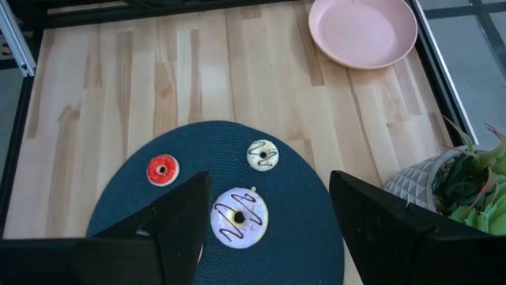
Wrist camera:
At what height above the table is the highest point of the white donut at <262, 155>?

2.1 cm.

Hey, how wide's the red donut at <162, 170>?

4.9 cm.

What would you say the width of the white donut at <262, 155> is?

4.9 cm.

